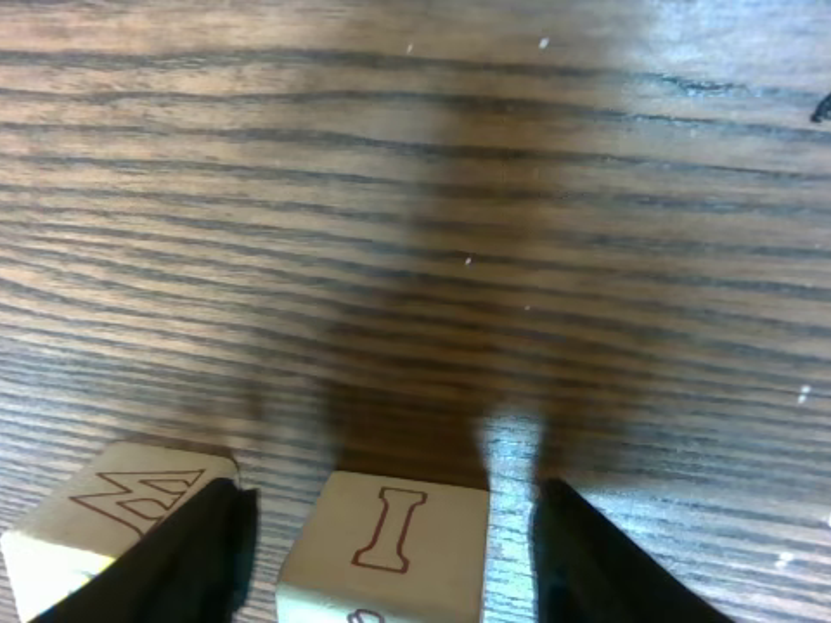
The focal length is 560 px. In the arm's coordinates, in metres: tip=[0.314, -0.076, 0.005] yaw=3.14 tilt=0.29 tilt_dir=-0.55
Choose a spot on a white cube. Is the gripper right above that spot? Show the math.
White cube: pixel (385, 559)
Where the gripper would land: (369, 511)
Offset right in the picture: about 0.005 m
Offset up in the picture: about -0.002 m
Picture right, in the arm's axes = (cos(yaw), sin(yaw)) = (cos(3.14), sin(3.14)) = (-1.000, 0.002)
Picture up, in the arm's axes = (-sin(yaw), cos(yaw)) = (-0.002, -1.000)
Move = offset right * picture right + offset up * picture up = 0.005 * (-1.000, 0.002) + (-0.002) * (-0.002, -1.000) = (-0.005, 0.002) m
Goal = tip + move = (0.314, -0.076) + (-0.005, 0.002) = (0.309, -0.074) m
Distance to move = sqrt((-0.005)^2 + 0.002^2) = 0.005 m
Lined up (within 0.02 m)? 0.005 < 0.02, so yes
